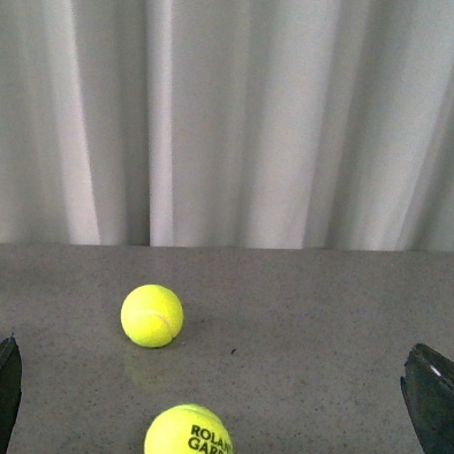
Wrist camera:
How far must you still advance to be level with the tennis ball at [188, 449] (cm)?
13.7 centimeters

